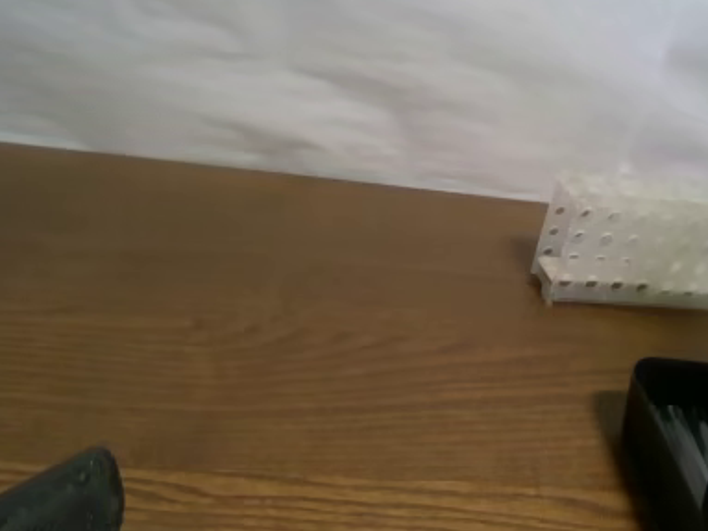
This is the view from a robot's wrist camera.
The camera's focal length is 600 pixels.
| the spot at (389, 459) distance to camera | 32.1 cm. |
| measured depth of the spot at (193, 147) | 62.4 cm. |
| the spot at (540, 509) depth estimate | 30.0 cm. |
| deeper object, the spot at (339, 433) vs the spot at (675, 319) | The spot at (675, 319). |
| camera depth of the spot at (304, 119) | 60.4 cm. |
